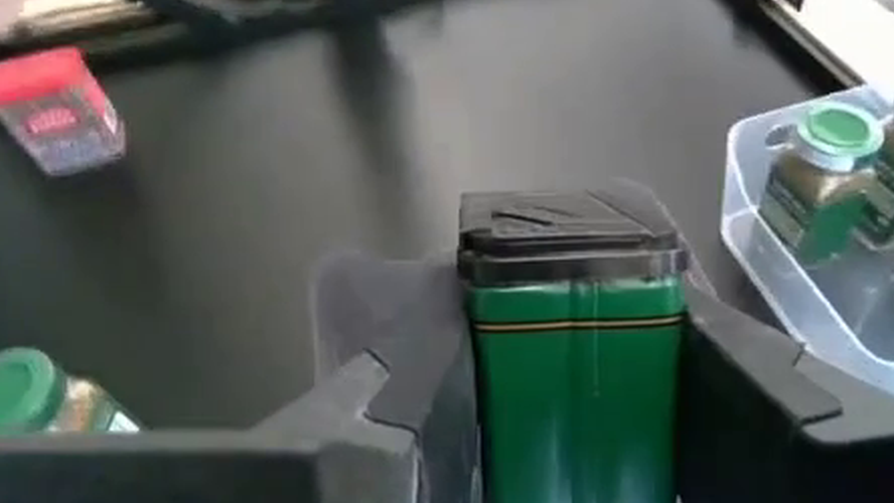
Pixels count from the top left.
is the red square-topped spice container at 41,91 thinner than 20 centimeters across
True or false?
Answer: True.
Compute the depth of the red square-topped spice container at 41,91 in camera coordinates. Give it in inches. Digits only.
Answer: 19.6
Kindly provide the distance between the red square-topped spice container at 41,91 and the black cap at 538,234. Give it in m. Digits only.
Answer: 0.550
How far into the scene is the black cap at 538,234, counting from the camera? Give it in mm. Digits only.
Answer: 88
